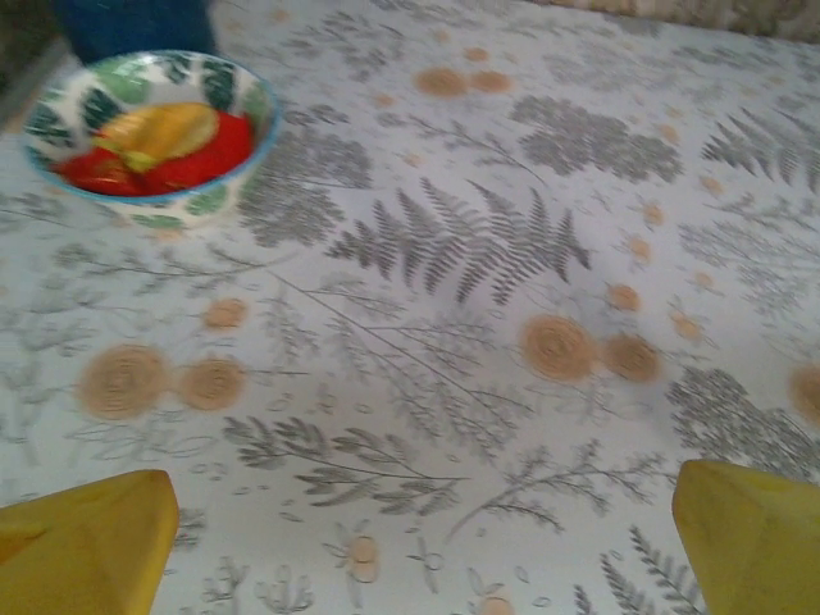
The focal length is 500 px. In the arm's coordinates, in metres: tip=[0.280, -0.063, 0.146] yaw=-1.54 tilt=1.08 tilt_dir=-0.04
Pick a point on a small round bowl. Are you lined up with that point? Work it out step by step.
Small round bowl: at (112, 86)
Spot straight below the gripper: (386, 583)
Gap right in the picture ≈ -0.165 m
Gap up in the picture ≈ 0.240 m
Picture right, in the arm's axes = (cos(yaw), sin(yaw)) = (cos(-1.54), sin(-1.54)) = (0.031, -1.000)
Picture up, in the arm's axes = (-sin(yaw), cos(yaw)) = (1.000, 0.031)
Move = gap right × picture right + gap up × picture up = -0.165 × (0.031, -1.000) + 0.240 × (1.000, 0.031) = (0.235, 0.172) m
Goal = tip + move = (0.280, -0.063) + (0.235, 0.172) = (0.515, 0.109) m
Length of the move = √(0.235² + 0.172²) = 0.291 m
Lined up (within 0.02 m)? 0.291 ≥ 0.02, so no
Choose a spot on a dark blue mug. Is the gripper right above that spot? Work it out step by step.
Dark blue mug: at (104, 28)
Spot straight below the gripper: (386, 583)
Gap right in the picture ≈ -0.166 m
Gap up in the picture ≈ 0.258 m
Picture right, in the arm's axes = (cos(yaw), sin(yaw)) = (cos(-1.54), sin(-1.54)) = (0.031, -1.000)
Picture up, in the arm's axes = (-sin(yaw), cos(yaw)) = (1.000, 0.031)
Move = gap right × picture right + gap up × picture up = -0.166 × (0.031, -1.000) + 0.258 × (1.000, 0.031) = (0.253, 0.174) m
Goal = tip + move = (0.280, -0.063) + (0.253, 0.174) = (0.533, 0.111) m
Length of the move = √(0.253² + 0.174²) = 0.307 m
Lined up (within 0.02 m)? 0.307 ≥ 0.02, so no
